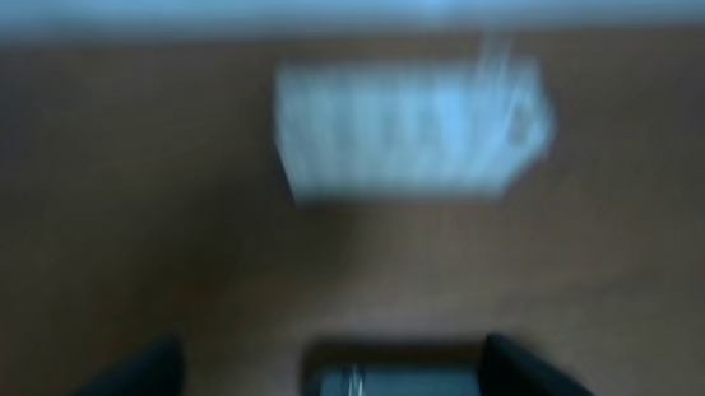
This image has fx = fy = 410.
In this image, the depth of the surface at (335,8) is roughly 414 millimetres.
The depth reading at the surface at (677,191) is 375 millimetres.
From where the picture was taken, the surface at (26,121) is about 371 millimetres away.
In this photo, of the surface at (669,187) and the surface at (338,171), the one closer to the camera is the surface at (338,171).
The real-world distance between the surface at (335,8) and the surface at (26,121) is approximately 317 millimetres.
